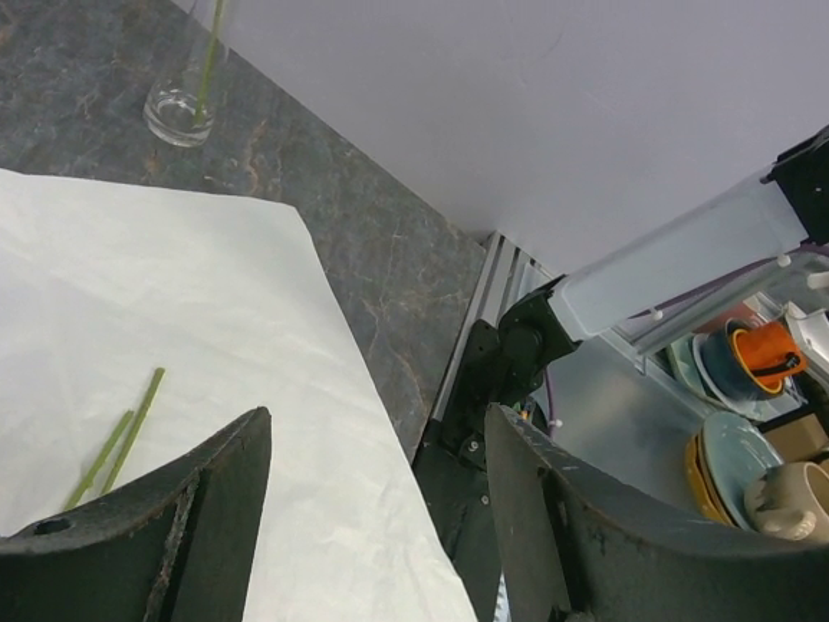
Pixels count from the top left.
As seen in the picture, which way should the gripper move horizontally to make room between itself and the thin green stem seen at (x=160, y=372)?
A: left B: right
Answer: B: right
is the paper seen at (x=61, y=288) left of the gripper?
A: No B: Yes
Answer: B: Yes
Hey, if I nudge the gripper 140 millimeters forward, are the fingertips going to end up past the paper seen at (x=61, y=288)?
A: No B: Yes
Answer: A: No
